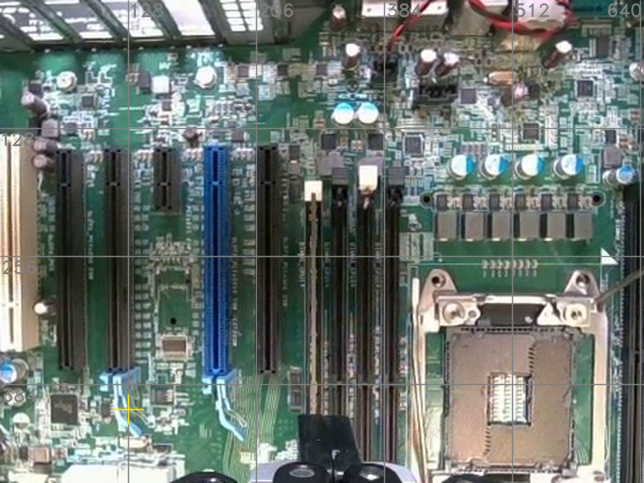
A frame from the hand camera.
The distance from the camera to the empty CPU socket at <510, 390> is 22.3 cm.
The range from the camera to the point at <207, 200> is 21.6 cm.
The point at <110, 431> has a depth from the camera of 22.2 cm.
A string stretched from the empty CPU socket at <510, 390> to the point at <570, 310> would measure 3.9 cm.
